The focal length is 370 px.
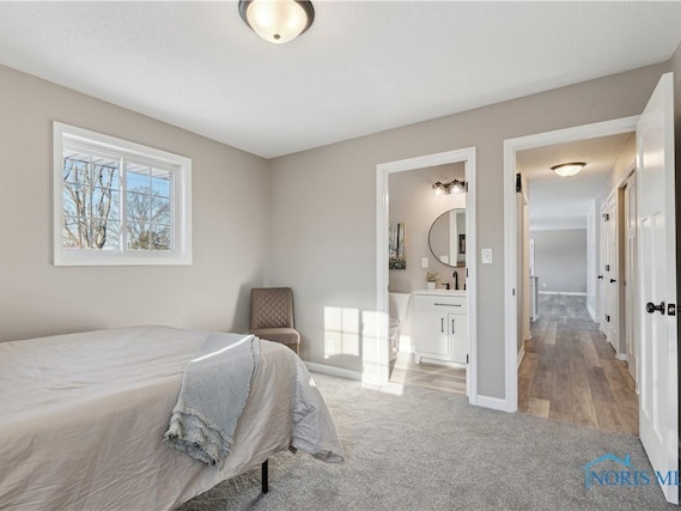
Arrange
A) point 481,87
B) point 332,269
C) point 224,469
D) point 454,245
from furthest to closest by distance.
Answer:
point 454,245
point 332,269
point 481,87
point 224,469

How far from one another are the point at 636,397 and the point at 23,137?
504 cm

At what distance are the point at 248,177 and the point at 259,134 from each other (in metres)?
0.68

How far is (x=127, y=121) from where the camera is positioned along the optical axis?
296 centimetres

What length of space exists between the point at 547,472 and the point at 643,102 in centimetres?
238

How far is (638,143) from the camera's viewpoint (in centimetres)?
235

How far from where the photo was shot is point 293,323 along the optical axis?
413cm

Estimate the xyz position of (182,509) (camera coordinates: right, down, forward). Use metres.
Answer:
(-0.73, 1.18, 1.68)

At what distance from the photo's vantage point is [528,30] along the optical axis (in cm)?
205

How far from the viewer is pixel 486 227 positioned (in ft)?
9.88

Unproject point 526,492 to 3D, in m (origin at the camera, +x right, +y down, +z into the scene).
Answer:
(0.92, 1.17, 1.85)

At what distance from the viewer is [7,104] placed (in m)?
2.29

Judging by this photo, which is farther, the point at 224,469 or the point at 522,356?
the point at 522,356

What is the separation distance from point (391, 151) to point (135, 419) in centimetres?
301

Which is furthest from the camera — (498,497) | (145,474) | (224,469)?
(498,497)

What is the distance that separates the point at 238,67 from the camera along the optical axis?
2.37 metres

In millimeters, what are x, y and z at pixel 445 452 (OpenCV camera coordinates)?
(629, 1185, 2231)

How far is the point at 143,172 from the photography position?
126 inches

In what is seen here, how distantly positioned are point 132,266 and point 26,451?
2.21m

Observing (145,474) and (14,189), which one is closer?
(145,474)

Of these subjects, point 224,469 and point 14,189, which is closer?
point 224,469

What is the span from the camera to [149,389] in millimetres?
1310

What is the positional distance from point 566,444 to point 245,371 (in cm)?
207
